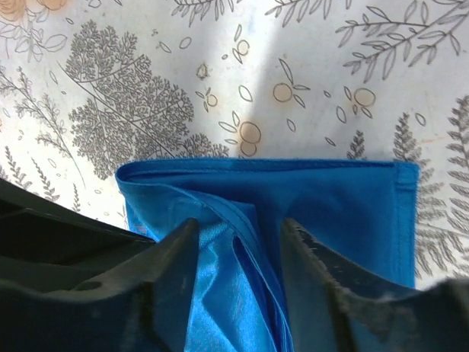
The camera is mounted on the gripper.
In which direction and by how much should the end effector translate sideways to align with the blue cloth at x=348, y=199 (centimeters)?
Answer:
right 4.5
